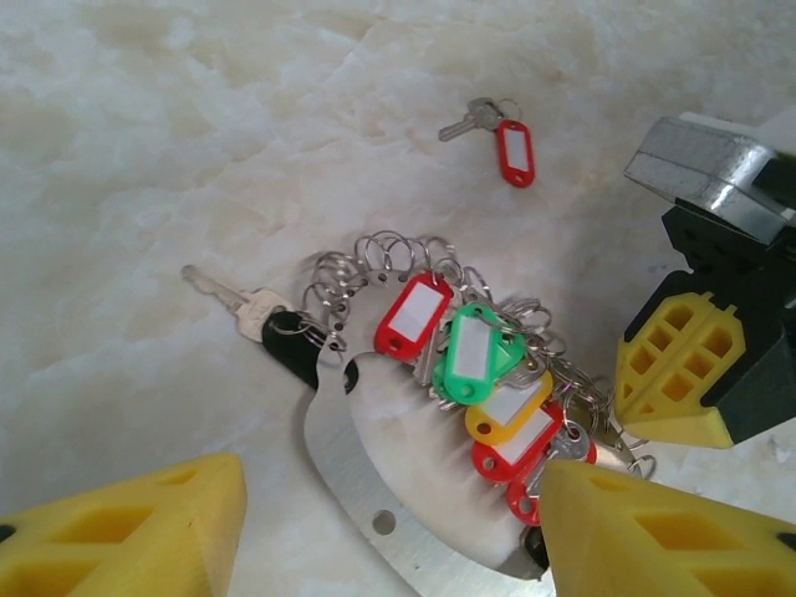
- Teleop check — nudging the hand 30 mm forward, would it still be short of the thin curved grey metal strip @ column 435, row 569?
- yes
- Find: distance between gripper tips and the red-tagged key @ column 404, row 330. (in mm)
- 130 mm
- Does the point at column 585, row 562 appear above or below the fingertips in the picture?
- below
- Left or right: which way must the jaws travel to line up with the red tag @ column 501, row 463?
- right
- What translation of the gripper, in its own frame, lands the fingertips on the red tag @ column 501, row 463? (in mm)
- 45 mm to the right; 77 mm down; 84 mm forward
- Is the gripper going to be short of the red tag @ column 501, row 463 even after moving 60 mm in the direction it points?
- yes
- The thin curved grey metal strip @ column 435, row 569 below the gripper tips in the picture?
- yes
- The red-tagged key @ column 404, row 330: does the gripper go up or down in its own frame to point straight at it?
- down
